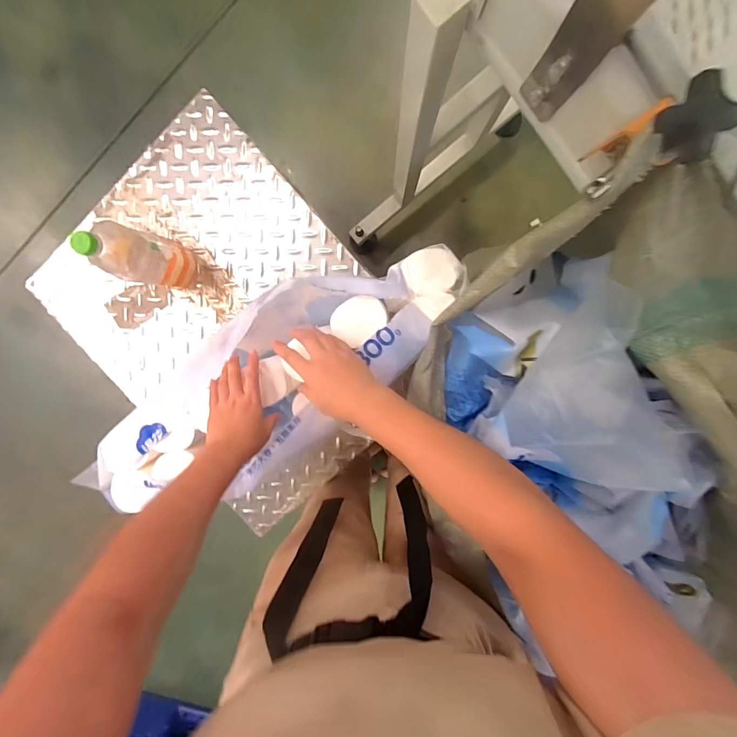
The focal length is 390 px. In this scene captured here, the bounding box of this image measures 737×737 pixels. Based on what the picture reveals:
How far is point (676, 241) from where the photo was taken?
1.035 ft

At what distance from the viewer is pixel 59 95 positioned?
3.787 ft

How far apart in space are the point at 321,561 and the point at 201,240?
1.885 ft

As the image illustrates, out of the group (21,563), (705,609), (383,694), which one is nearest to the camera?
(383,694)

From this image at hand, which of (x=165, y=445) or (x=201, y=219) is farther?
(x=201, y=219)

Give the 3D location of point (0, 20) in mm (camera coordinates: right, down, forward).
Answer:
(-1209, -1146, 1281)

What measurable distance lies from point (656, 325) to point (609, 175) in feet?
0.60

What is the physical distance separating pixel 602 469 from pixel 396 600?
0.23 meters

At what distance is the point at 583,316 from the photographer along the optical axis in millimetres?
348

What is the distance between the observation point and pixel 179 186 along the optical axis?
0.69 m

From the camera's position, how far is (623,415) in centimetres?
32.2

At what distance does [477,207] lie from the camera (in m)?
1.11

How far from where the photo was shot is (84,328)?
732mm

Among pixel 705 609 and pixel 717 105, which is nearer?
pixel 717 105

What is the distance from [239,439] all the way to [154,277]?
309mm

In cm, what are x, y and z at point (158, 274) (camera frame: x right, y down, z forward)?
(-32.0, -14.3, 59.3)

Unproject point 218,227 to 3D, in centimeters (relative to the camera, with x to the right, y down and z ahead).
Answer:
(-26.9, -25.4, 69.9)

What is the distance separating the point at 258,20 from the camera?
1113 millimetres

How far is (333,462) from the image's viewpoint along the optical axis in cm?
73.3

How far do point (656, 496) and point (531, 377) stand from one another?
0.18 meters

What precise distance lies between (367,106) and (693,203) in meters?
1.11

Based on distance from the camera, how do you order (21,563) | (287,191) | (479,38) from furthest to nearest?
1. (21,563)
2. (287,191)
3. (479,38)

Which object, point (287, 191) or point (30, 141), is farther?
point (30, 141)
